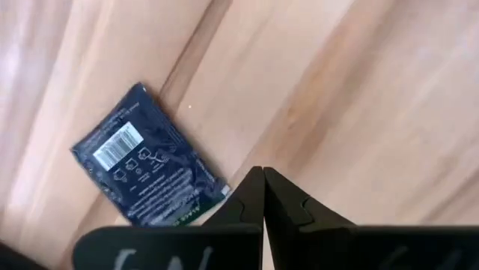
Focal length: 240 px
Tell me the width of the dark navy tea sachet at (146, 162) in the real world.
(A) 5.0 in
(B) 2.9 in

(B)

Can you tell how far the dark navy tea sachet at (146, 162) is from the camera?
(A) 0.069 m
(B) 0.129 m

(B)

